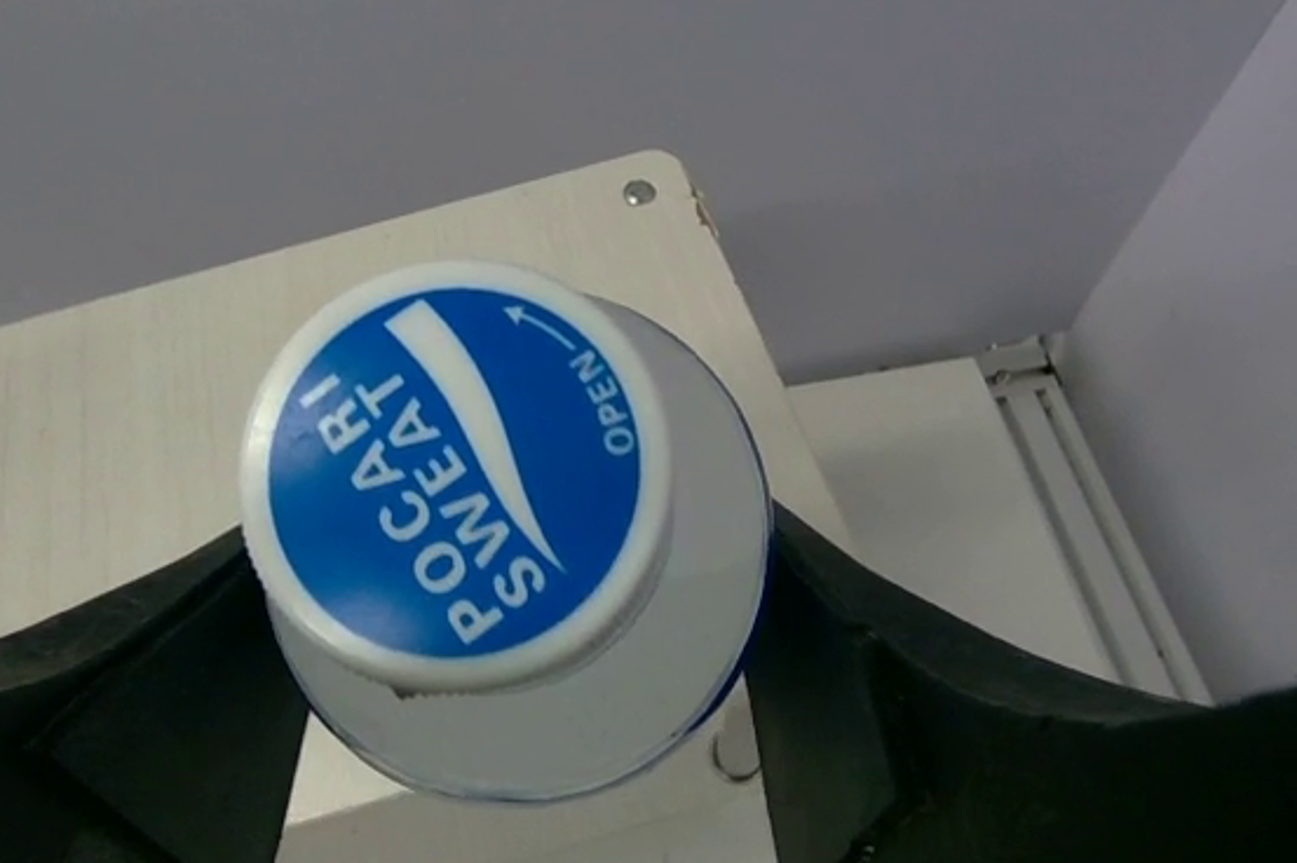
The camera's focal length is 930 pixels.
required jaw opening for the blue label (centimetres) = 3.5
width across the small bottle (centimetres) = 5.9
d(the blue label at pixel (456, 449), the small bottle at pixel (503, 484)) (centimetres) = 0.6
